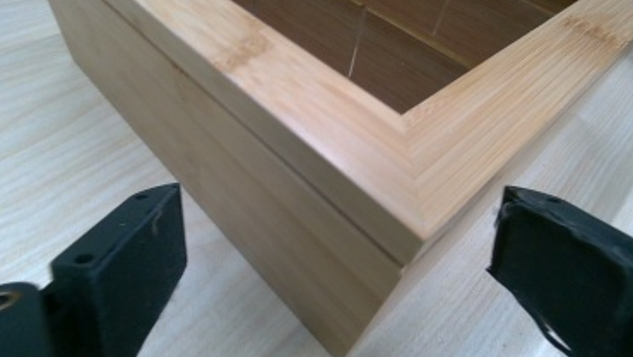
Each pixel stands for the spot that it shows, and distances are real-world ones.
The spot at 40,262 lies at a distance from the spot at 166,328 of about 6.0 cm.
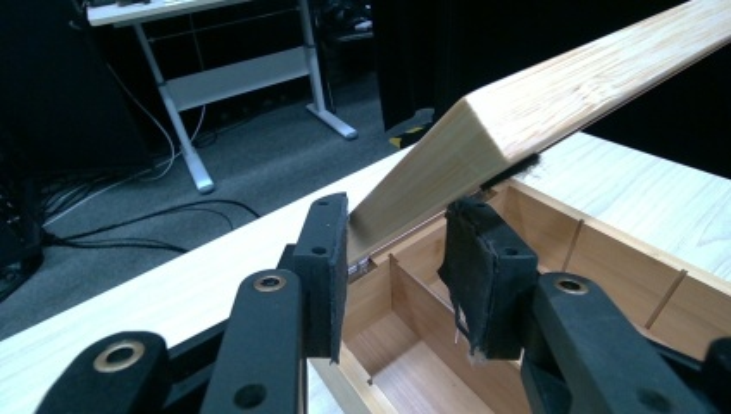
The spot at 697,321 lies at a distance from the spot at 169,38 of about 189.7 cm.
